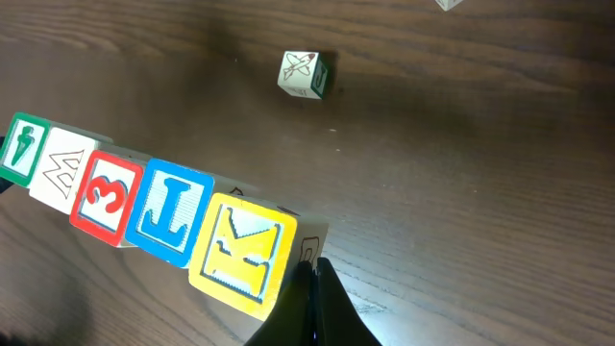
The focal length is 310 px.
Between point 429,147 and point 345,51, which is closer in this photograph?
point 429,147

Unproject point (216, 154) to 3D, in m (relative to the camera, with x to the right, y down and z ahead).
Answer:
(-0.084, -0.017, 0.298)

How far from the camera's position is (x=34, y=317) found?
0.37 m

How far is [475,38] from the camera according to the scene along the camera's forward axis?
22.9cm

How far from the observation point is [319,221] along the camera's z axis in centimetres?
9.7

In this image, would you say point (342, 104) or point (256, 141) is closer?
point (342, 104)

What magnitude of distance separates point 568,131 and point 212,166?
27.9 cm

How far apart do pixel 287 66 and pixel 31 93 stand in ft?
1.31

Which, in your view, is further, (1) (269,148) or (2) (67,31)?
(2) (67,31)

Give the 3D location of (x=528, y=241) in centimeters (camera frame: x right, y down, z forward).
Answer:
(14.8, 4.6, 20.3)

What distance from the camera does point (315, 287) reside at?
0.270 ft

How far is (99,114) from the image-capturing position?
365 millimetres

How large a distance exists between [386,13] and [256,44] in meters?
0.12

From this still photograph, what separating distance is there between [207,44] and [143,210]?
0.26 m

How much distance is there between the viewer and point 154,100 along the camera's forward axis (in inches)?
13.25

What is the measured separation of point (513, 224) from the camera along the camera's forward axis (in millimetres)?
207

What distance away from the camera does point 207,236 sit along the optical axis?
0.294ft

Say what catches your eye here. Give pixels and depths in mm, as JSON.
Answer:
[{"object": "yellow block", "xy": [242, 252], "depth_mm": 85}]
